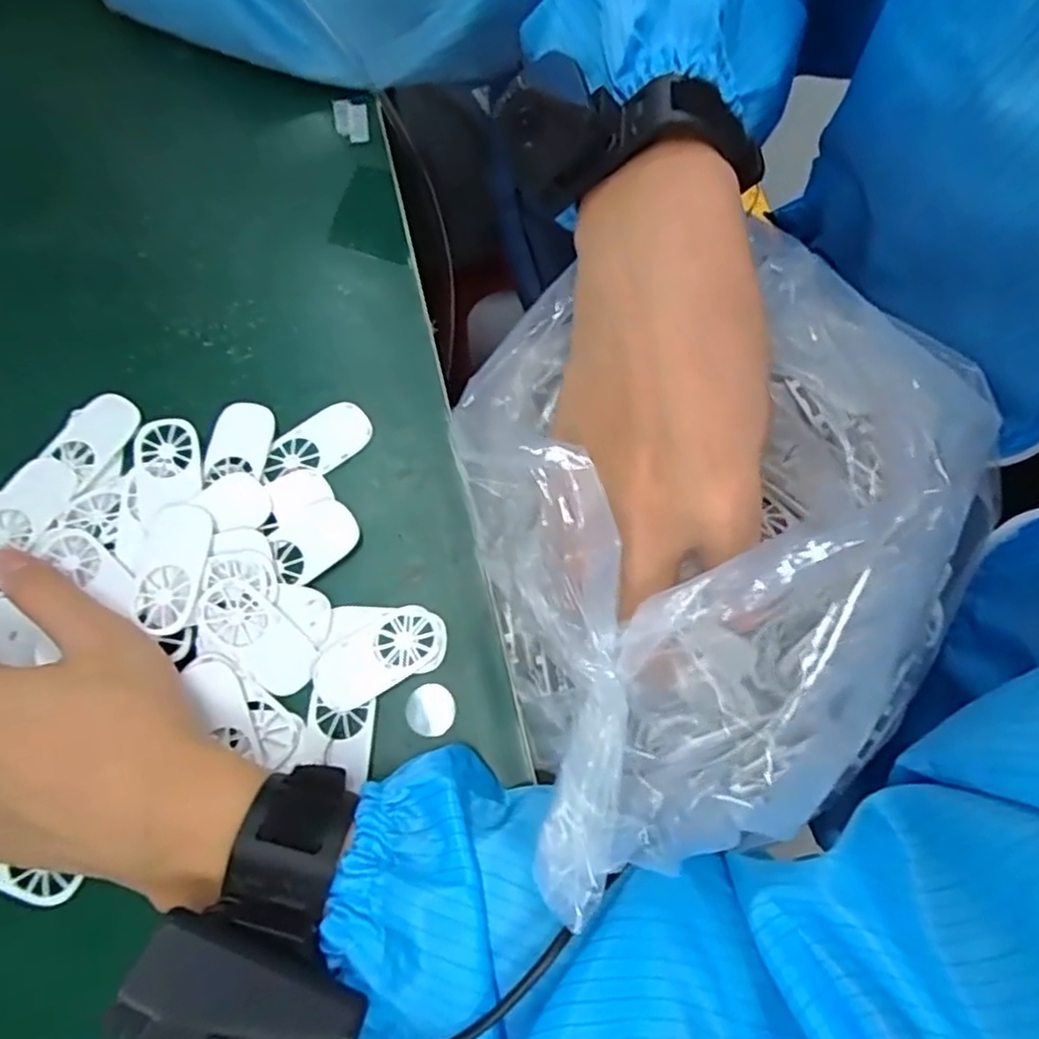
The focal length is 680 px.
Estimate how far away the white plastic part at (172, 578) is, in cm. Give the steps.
Endpoints: (186, 503), (150, 635)
Real span ~ 6.1 cm
Span in the image = sqrt((186 - 150)**2 + (635 - 503)**2) = 137 px
Distance = focal length * real span / span in the image = 680 * 6.1 / 137 = 30.3 cm
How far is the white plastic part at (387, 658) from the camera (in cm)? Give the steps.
Endpoints: (314, 688), (444, 622)
Real span ~ 6.5 cm
Span in the image = sqrt((444 - 314)**2 + (688 - 622)**2) = 146 px
Distance = focal length * real span / span in the image = 680 * 6.5 / 146 = 30.3 cm
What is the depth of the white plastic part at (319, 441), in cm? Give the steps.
Endpoints: (265, 481), (366, 415)
Real span ~ 5.9 cm
Span in the image = sqrt((366 - 265)**2 + (481 - 415)**2) = 121 px
Distance = focal length * real span / span in the image = 680 * 5.9 / 121 = 33.2 cm
